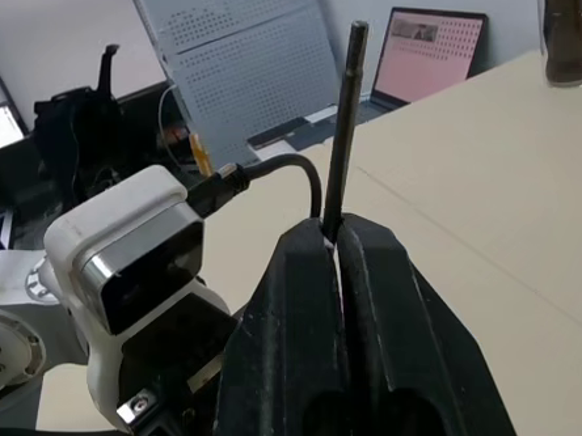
Operator: Which is the far one, the point at x=24, y=279 or the point at x=275, y=269? Answer in a sentence.
Robot: That's the point at x=24, y=279.
Operator: In this photo, does the point at x=556, y=292 lie less than 20 cm from the point the shot was taken from?
Robot: Nope
Operator: Looking at this photo, is the point at x=463, y=363 or the point at x=224, y=181 farther from where the picture was taken? Answer in a sentence.
Robot: My answer is the point at x=224, y=181.
Operator: Camera-to-point at x=443, y=225 range (centimeters)? Tell me briefly.
Robot: 51.5 cm, roughly.
Operator: Could you estimate how far the point at x=372, y=279 is from the camera (centimeters)? Answer in a sentence.
Robot: I'd estimate 7.2 cm.
Operator: What is the distance between the point at x=24, y=279 and the point at x=463, y=363, measured point to point (centimeters)? Answer in a sentence.
Robot: The distance is about 24.5 cm.
Operator: Based on this photo, what's the distance between the point at x=275, y=269 and the point at x=224, y=181 (centimeters)? Tell me briefly.
Robot: About 11.7 cm, straight-line.
